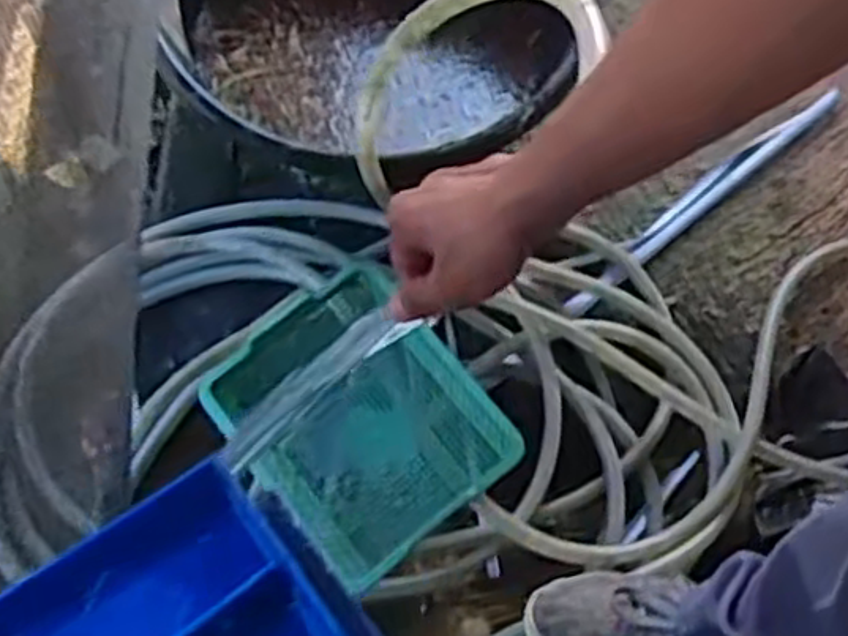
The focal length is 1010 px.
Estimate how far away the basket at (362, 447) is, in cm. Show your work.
Opposite edges: (267, 311), (441, 523)
Physical size ≈ 29.9 cm
Size in pixels = sqrt((441 - 267)^2 + (523 - 311)^2) = 274 px
Depth = focal length * physical size / size in pixels = 1010 * 29.9 / 274 = 110.2 cm
